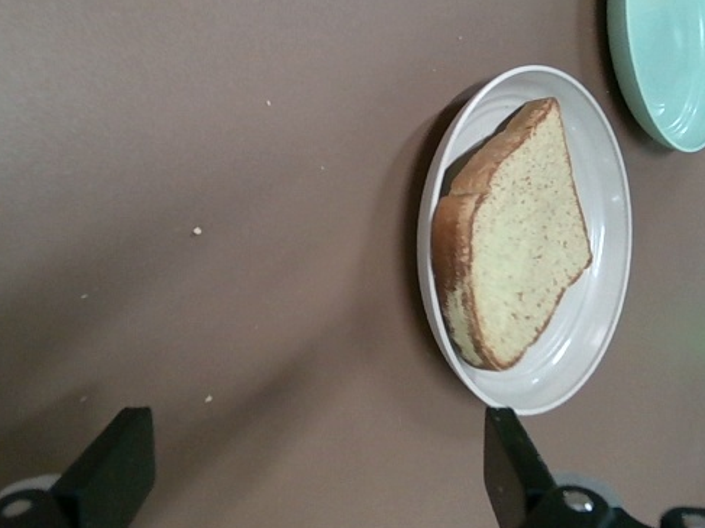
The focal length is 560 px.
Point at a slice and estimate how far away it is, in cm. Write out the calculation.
Position in the image: (511, 243)
Edge pixels: (486, 144), (530, 344)
Size in the image = sqrt((530 - 486)^2 + (344 - 144)^2) = 205 px
Real size ≈ 11.1 cm
Depth = focal length * real size / size in the image = 560 * 11.1 / 205 = 30.3 cm
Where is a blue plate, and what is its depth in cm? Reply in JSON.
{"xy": [668, 3], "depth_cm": 46.3}
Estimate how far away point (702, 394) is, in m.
0.529
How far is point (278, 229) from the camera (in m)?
0.240
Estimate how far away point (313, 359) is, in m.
0.252
